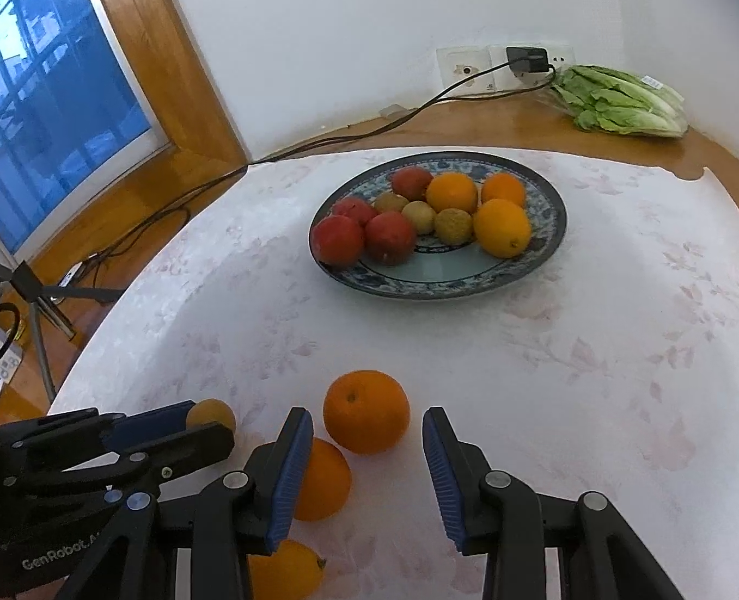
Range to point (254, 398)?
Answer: Close to 173 mm.
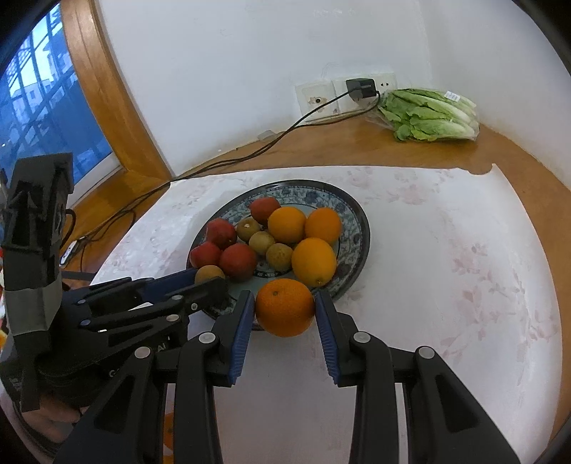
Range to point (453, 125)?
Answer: Close to 250 mm.
